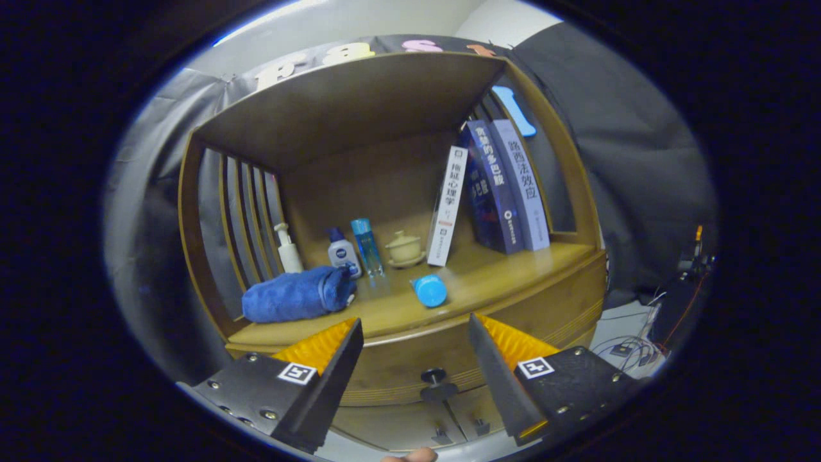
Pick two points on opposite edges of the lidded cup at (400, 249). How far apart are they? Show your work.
Actual size ≈ 7.1 cm
Edge pixels: (387, 251), (421, 246)
Size in the image = sqrt((421 - 387)^2 + (251 - 246)^2) = 34 px
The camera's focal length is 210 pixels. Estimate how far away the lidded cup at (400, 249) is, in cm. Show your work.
Depth = focal length * actual size / size in the image = 210 * 7.1 / 34 = 43.9 cm
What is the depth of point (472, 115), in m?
0.40
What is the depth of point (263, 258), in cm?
34.2
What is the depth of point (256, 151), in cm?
32.3
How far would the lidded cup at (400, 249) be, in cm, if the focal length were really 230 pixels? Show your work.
Depth = focal length * actual size / size in the image = 230 * 7.1 / 34 = 48.0 cm
